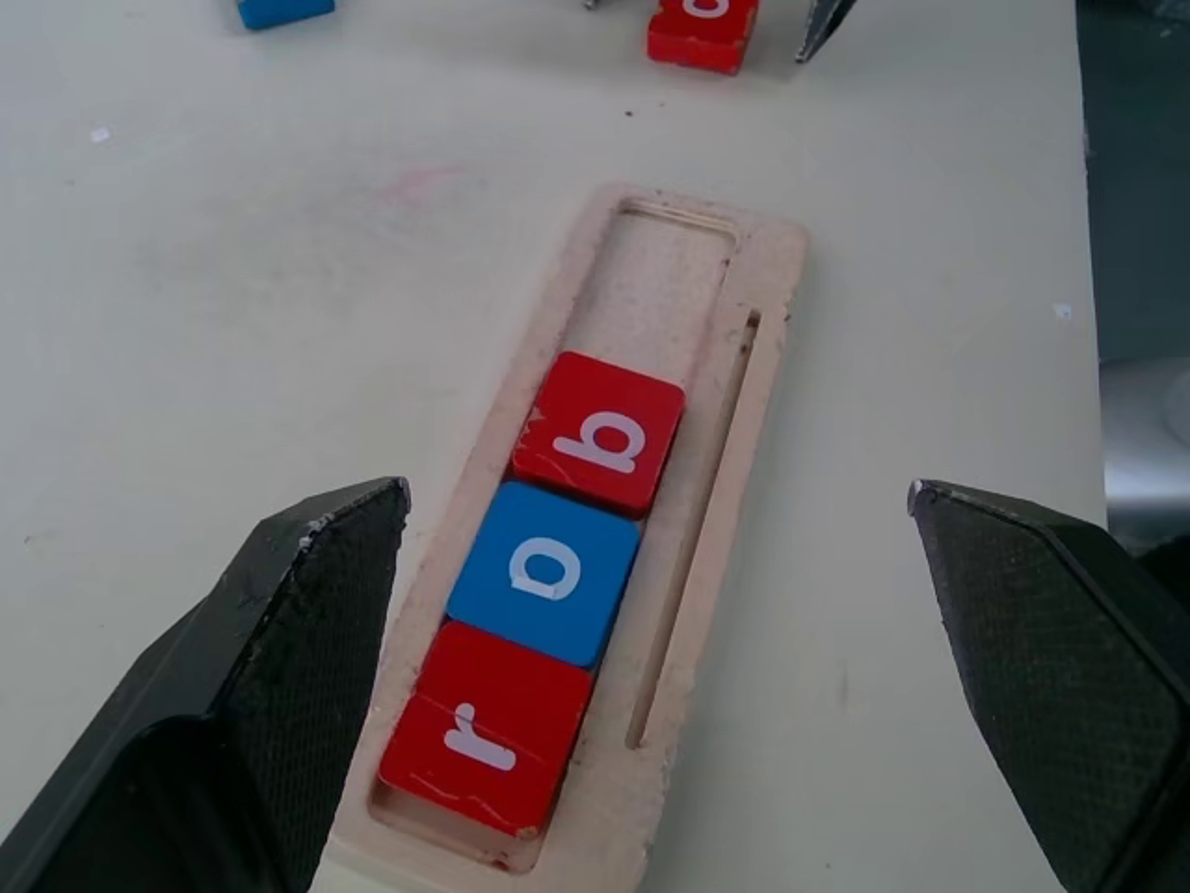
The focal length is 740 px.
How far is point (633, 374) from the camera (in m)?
0.164
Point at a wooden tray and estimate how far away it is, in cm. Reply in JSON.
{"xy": [672, 287], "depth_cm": 18.4}
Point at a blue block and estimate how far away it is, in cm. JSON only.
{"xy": [543, 577], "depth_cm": 14.4}
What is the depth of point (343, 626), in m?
0.078
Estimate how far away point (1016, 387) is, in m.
0.174
